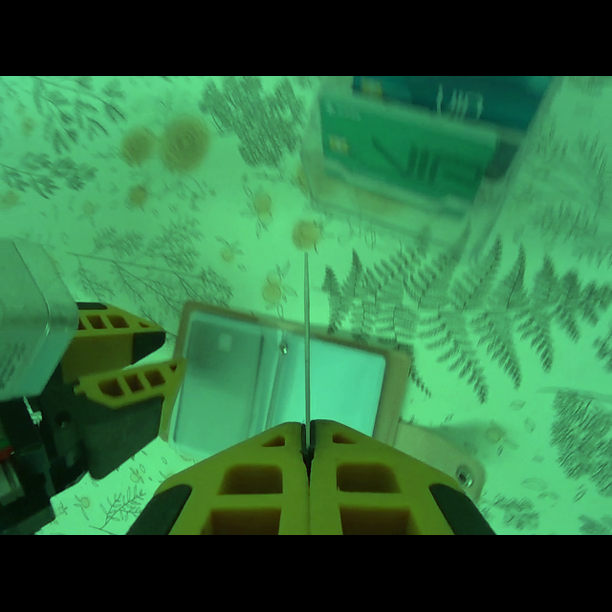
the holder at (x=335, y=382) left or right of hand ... Right
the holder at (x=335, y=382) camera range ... 23.7cm
